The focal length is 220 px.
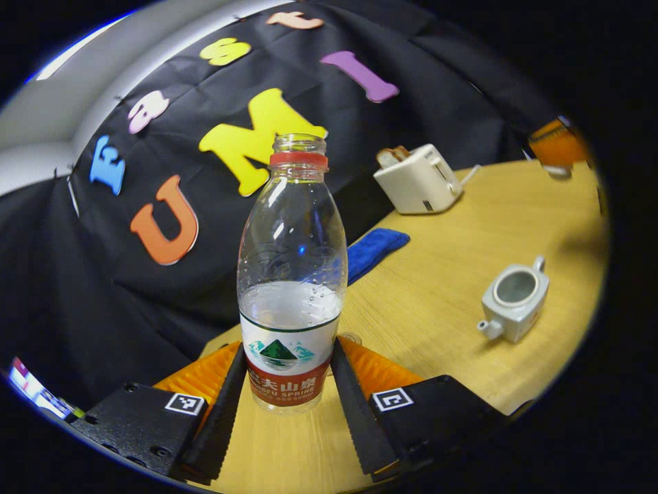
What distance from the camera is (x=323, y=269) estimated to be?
9.3cm

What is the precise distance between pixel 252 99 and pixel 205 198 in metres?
0.394

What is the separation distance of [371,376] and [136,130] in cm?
109.2

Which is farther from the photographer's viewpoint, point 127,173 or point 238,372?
point 127,173

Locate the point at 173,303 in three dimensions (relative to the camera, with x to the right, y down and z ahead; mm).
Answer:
(-523, 223, 585)

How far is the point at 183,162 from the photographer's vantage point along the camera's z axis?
0.547 m

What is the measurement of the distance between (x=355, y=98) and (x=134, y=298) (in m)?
1.090

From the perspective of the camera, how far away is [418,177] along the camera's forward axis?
441mm

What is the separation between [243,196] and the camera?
566mm

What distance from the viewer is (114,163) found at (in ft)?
1.749

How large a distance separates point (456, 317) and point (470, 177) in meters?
0.555

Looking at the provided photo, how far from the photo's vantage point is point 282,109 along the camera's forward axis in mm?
520

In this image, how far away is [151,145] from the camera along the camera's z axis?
0.534 m

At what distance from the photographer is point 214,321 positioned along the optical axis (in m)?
0.631

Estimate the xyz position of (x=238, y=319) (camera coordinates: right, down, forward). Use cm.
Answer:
(-29.1, 27.3, 63.9)

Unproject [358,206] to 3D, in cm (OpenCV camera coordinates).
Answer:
(8.6, -12.7, 60.5)

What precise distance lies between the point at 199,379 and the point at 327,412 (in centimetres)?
20.6

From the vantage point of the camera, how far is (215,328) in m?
0.640

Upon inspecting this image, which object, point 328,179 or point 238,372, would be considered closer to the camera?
point 238,372

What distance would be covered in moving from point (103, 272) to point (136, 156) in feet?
1.789
